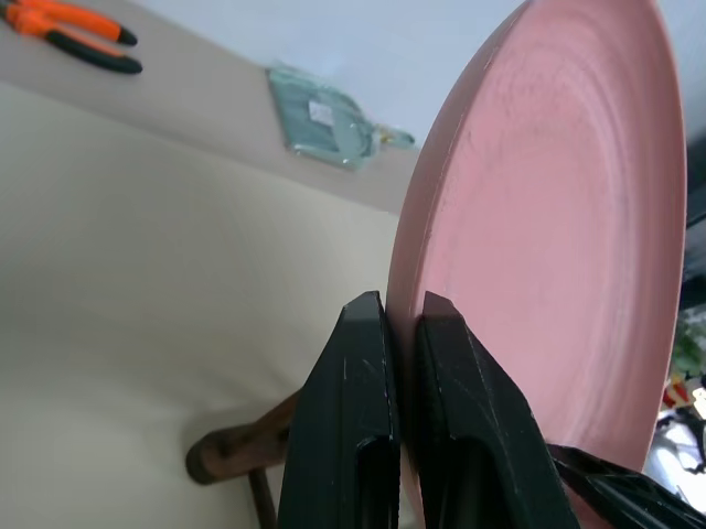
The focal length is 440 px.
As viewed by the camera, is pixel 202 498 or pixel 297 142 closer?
pixel 202 498

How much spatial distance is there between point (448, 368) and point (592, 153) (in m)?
0.15

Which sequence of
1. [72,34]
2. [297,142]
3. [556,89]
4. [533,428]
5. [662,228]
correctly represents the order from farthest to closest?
[297,142] → [72,34] → [662,228] → [556,89] → [533,428]

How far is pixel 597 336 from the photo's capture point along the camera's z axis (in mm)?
210

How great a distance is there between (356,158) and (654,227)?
0.35 meters

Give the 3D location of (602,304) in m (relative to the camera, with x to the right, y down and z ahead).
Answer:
(0.122, 0.018, 0.210)

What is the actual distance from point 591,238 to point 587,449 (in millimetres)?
96

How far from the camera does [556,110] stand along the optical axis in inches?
6.07

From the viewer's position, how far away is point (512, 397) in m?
0.07

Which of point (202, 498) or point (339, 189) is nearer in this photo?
point (202, 498)

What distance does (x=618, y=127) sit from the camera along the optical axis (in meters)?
0.18

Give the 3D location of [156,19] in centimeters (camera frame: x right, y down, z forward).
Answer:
(-20.4, -25.8, 44.5)

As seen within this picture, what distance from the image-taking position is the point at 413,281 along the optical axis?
80 mm

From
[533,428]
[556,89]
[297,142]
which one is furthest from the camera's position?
[297,142]

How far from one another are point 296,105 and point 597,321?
1.346 feet

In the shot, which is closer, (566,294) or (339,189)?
(566,294)

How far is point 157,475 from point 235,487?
0.140 feet

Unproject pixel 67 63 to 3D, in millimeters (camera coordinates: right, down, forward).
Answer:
(-222, -159, 333)

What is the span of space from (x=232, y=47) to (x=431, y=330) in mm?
530

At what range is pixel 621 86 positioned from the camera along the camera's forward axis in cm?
17.3

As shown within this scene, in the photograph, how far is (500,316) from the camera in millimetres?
145

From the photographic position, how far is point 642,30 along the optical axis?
158 millimetres

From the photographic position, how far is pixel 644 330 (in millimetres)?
212
